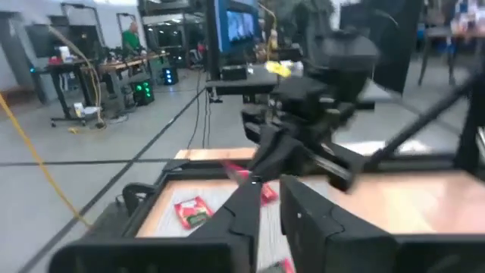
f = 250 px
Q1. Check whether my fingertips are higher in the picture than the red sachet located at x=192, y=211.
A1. yes

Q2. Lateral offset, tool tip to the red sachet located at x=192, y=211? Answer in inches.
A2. 4.6 in left

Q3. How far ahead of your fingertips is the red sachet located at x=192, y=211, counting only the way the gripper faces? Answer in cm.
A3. approximately 32.5 cm

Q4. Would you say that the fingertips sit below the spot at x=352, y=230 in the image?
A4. no

